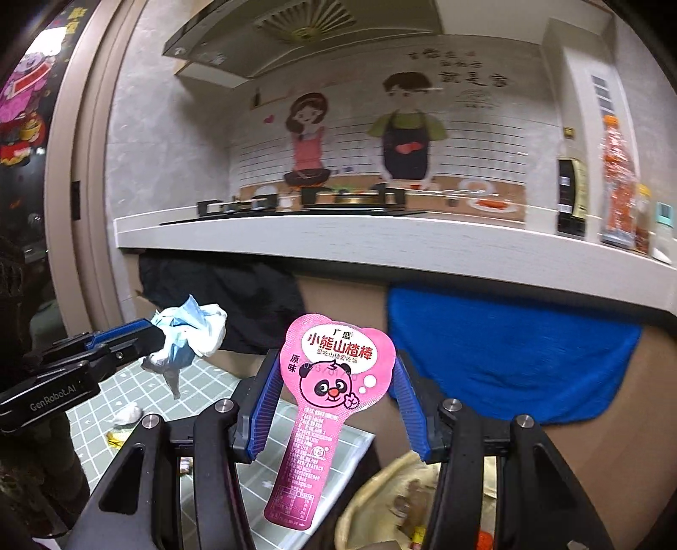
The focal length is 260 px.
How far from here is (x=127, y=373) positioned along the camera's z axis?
0.469 metres

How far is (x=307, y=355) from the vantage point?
112 mm

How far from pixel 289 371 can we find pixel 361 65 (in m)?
1.042

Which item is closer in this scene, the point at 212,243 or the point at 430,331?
the point at 430,331

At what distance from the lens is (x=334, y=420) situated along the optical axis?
9.9 centimetres

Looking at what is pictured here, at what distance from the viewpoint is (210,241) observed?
15.65 inches

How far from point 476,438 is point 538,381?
274mm

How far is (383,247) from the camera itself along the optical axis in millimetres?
269

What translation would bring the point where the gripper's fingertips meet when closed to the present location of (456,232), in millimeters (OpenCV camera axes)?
(115, -88, 101)

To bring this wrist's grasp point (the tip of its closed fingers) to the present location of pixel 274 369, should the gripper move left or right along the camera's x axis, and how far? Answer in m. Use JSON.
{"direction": "left", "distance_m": 0.027}

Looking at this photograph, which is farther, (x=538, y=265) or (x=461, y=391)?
(x=461, y=391)

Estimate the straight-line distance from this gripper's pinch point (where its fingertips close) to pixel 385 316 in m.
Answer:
0.194

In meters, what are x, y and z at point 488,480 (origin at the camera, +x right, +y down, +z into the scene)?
(0.220, 0.284, 0.251)

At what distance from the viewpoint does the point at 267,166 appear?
3.304 feet

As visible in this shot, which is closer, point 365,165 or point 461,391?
point 461,391

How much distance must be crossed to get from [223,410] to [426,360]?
0.266 meters

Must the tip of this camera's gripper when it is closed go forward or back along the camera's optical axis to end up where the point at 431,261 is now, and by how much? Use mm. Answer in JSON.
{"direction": "forward", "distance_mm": 120}

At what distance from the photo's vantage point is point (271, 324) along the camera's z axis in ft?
1.303

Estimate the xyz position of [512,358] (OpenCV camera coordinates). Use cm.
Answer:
(20.1, 8.2, 24.2)

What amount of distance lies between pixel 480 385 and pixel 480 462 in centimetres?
27.0

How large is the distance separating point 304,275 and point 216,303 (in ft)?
0.683

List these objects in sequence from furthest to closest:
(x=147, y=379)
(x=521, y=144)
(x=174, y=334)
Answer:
(x=521, y=144)
(x=147, y=379)
(x=174, y=334)

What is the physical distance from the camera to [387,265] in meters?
0.295

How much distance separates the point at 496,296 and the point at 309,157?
2.887 ft

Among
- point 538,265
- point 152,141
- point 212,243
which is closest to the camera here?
point 538,265

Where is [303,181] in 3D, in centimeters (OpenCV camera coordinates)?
(-13.2, -40.9, 95.2)

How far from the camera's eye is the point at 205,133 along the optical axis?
923 mm
